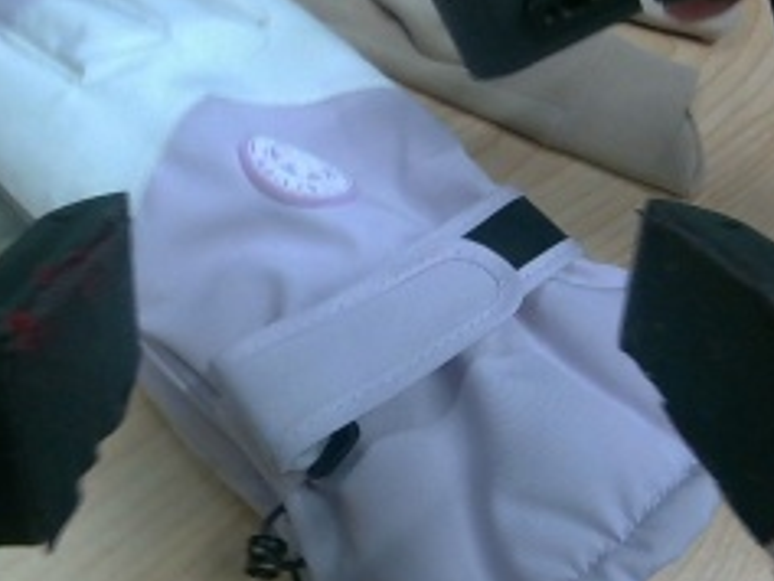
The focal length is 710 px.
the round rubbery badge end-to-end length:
0.028m
